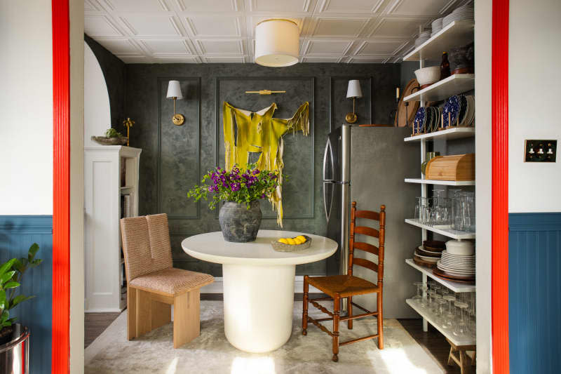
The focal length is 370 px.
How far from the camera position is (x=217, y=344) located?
2729mm

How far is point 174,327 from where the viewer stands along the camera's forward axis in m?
2.66

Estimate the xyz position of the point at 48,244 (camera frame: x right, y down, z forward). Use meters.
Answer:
(-1.17, 0.29, 1.88)

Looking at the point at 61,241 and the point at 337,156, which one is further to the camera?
the point at 337,156

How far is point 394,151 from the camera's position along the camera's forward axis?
3291 mm

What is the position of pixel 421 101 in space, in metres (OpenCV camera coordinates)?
(1.14, -0.69, 2.99)

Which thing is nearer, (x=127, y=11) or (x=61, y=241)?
(x=61, y=241)

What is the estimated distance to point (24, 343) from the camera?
1.70 metres

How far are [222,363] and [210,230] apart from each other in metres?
1.98

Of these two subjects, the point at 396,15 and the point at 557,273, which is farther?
the point at 396,15

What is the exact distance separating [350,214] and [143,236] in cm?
175

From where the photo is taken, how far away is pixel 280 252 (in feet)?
7.85

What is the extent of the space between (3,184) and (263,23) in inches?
78.5

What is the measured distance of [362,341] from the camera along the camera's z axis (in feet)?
9.29

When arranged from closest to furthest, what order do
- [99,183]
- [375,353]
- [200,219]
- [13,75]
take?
[13,75] → [375,353] → [99,183] → [200,219]

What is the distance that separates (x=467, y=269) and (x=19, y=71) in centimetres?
274

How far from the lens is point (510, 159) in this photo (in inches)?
75.0

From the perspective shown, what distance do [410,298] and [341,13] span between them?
2420mm

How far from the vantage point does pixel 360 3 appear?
274 cm

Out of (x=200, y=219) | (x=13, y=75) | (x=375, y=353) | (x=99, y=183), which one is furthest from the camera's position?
(x=200, y=219)

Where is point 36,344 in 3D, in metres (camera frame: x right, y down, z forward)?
(-1.24, 0.80, 1.88)

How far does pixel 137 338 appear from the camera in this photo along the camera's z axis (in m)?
2.83

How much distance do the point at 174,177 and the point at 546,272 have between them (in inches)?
138
